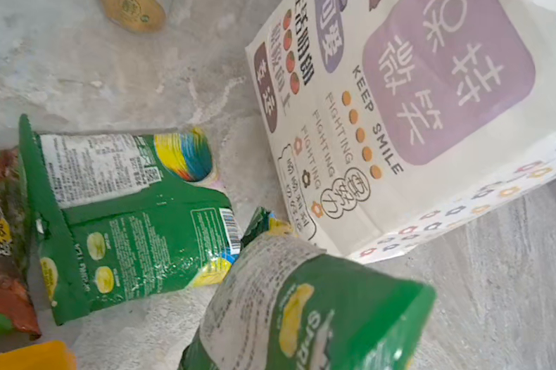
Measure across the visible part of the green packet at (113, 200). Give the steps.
Real size ≈ 13.1 cm
Edge pixels: (36, 221), (216, 174)
Apparent size = √((216 - 36)² + (221 - 174)²) = 186 px
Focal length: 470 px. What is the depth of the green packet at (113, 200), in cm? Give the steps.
Distance = focal length × real size / apparent size = 470 × 13.1 / 186 = 33.1 cm
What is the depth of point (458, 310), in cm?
49.5
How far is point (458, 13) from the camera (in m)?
0.268
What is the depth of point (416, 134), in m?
0.300
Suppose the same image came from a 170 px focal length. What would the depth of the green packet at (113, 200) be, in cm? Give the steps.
Distance = focal length × real size / apparent size = 170 × 13.1 / 186 = 12.0 cm
